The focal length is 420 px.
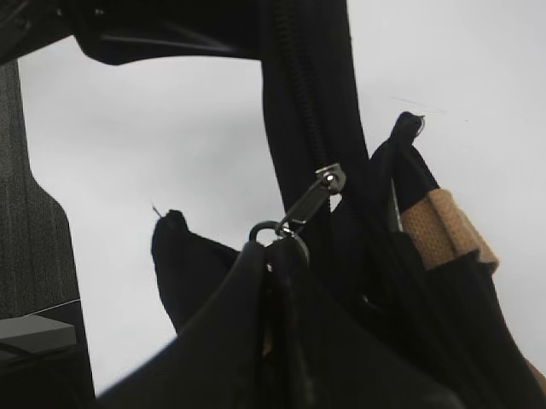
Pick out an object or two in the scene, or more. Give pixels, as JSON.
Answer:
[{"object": "zipper", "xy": [308, 205]}]

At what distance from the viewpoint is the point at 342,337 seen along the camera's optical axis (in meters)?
0.073

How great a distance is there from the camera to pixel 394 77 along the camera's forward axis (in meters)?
0.411

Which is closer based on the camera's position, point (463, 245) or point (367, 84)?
point (463, 245)

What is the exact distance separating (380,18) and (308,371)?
45.2 cm

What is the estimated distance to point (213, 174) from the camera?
0.368 m

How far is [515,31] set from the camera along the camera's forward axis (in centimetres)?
43.6

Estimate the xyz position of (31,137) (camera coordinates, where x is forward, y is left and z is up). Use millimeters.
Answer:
(390, 224, 48)

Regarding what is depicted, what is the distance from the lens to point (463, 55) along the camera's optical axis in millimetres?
423

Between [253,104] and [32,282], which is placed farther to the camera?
[32,282]

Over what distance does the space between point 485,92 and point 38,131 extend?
421 millimetres

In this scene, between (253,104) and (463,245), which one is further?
(253,104)

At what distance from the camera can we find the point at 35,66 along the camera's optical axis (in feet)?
1.422

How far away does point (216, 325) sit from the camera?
77mm

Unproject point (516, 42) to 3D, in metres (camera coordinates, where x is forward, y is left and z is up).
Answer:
(0.429, -0.245, 0.150)

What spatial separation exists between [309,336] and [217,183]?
297 mm

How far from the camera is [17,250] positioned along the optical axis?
47.78 inches

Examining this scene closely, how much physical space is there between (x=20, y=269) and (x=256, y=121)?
3.588ft
